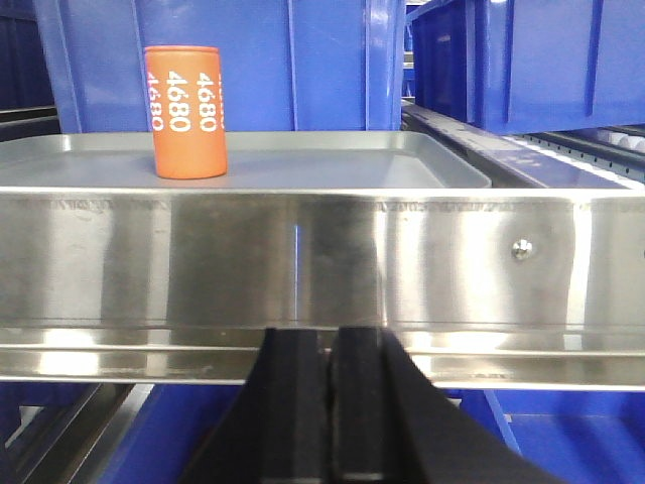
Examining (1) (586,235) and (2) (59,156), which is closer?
(1) (586,235)

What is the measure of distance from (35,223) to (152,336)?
71 mm

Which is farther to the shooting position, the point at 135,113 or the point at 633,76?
the point at 633,76

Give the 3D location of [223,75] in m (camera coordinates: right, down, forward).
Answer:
(-0.089, -0.137, 0.454)

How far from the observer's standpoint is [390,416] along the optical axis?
3.24 inches

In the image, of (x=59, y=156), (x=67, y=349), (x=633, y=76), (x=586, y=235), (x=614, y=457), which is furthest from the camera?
(x=614, y=457)

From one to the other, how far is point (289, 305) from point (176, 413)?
0.664m

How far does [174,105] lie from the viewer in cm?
30.5

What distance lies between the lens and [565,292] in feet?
0.712

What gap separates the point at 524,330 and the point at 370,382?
0.157 meters

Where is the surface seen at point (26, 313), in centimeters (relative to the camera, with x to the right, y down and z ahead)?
(-13.5, 4.0, 23.0)

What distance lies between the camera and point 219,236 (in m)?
0.215

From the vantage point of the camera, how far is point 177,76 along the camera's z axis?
30.0cm

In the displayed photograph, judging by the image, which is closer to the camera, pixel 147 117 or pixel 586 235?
pixel 586 235

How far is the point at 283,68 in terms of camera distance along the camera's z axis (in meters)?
0.451

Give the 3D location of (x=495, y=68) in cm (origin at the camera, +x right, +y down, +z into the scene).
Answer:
(20.1, -18.3, 58.3)

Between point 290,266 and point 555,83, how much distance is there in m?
0.501

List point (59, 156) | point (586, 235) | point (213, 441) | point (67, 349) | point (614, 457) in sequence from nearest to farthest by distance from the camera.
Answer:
point (213, 441) < point (586, 235) < point (67, 349) < point (59, 156) < point (614, 457)

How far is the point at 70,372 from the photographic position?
0.784 ft

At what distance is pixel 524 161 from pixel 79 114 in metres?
0.392

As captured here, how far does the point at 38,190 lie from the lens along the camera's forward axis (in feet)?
0.634

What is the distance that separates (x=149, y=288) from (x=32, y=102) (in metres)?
0.767

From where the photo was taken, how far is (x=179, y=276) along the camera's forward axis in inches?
8.71
